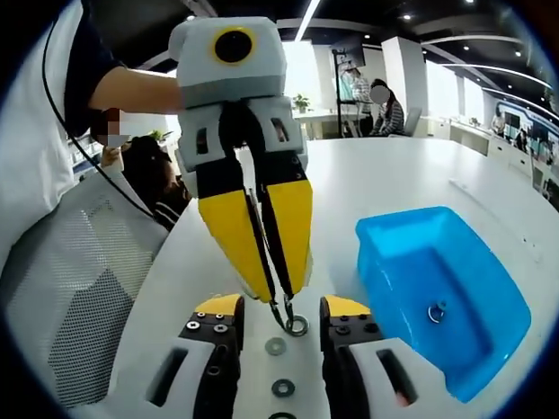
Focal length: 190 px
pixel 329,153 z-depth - 20.9 inches.
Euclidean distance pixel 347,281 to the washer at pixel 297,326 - 2.5 inches.
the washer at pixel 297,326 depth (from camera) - 5.2 inches.
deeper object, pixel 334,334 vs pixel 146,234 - Pixel 146,234.
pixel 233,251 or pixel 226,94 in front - Pixel 233,251.
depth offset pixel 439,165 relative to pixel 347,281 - 8.4 inches.
